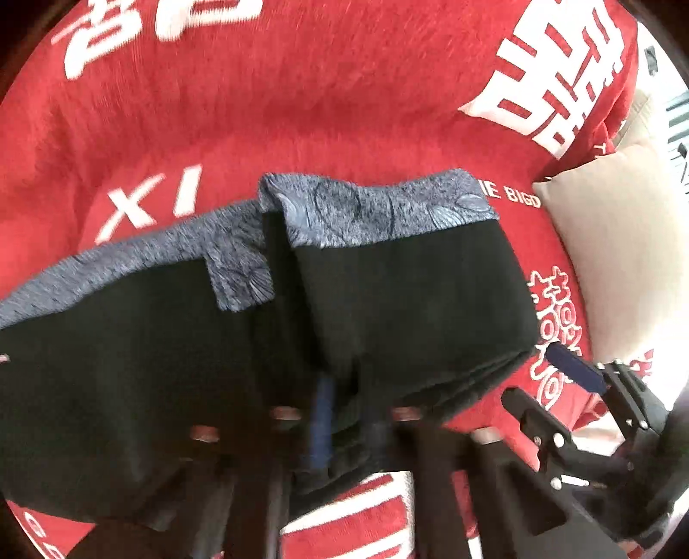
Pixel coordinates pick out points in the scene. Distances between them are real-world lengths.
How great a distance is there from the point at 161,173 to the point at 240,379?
182 millimetres

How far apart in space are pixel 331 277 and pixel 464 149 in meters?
0.268

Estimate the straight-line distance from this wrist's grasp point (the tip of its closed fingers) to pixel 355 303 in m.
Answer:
0.032

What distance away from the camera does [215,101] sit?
15.3cm

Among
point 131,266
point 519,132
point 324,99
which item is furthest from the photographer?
point 519,132

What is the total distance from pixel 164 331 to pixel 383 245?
0.479 ft

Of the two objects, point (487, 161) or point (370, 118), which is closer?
point (370, 118)

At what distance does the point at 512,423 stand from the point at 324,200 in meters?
0.268

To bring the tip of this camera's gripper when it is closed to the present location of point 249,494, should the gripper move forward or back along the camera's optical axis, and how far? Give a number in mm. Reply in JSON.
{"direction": "back", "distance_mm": 82}

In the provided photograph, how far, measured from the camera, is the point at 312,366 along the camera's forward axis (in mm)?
136

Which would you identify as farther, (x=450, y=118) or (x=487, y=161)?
(x=487, y=161)

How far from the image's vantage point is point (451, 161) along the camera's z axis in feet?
0.894

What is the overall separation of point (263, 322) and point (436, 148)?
0.262 metres

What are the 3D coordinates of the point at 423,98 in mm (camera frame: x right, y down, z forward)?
(71, -181, 191)

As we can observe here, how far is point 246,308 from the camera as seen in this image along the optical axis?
0.150 meters

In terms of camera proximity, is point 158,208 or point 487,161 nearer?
point 158,208

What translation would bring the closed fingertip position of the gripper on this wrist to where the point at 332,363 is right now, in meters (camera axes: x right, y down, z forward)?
(-0.006, 0.001, -0.003)

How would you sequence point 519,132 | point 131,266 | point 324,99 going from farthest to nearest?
1. point 519,132
2. point 324,99
3. point 131,266

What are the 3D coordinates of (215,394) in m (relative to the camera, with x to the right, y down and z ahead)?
(-0.075, 0.059, 0.131)

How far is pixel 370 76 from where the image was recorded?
0.536ft

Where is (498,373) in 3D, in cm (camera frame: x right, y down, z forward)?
(9.9, 5.3, 14.7)

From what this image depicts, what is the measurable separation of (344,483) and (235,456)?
8.6 cm

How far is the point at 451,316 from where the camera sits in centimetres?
15.0

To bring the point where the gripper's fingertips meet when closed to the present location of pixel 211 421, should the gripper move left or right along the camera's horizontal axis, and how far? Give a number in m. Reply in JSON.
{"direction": "left", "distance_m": 0.078}

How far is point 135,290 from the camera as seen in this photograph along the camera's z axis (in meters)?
0.137

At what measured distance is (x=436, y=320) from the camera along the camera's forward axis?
0.149m

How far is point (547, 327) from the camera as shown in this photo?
0.260m
